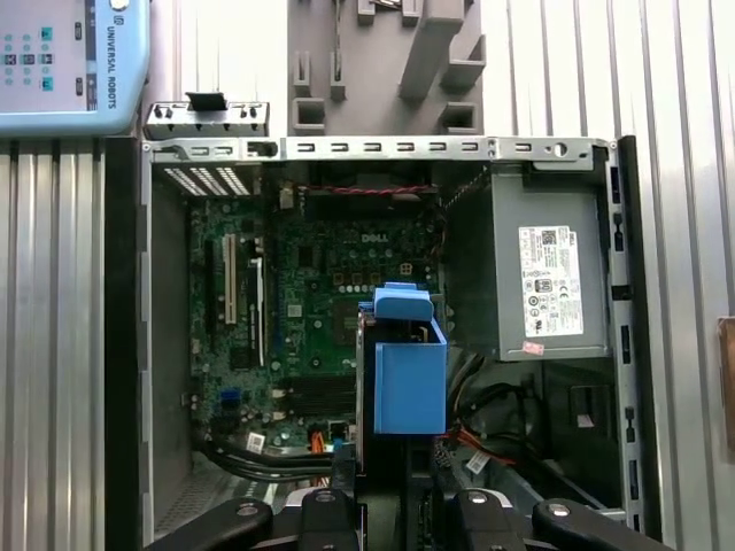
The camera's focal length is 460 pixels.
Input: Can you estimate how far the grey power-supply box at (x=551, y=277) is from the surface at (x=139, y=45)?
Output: 43 centimetres
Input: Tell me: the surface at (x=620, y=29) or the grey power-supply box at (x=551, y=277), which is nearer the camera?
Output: The grey power-supply box at (x=551, y=277)
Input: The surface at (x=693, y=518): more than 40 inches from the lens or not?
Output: No
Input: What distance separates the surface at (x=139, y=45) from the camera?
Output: 43 centimetres
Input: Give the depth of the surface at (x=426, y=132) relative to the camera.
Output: 48 centimetres
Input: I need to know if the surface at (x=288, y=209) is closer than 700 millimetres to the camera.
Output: Yes
